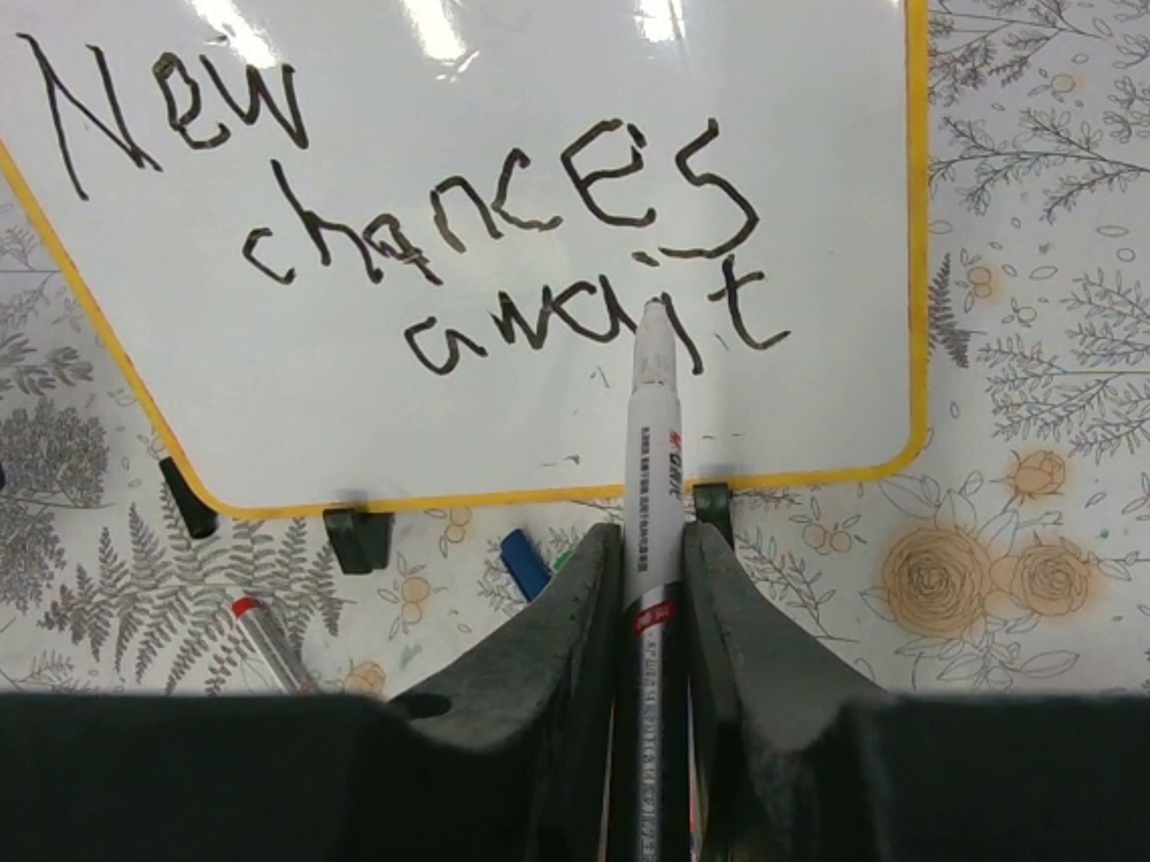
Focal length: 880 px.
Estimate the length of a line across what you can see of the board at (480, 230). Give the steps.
Physical size: about 29.8 cm
Endpoints: (39, 230), (916, 230)
Size in pixels = 916 - 39 = 877 px
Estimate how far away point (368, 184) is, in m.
0.281
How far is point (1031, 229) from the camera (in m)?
0.355
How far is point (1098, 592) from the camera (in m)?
0.318
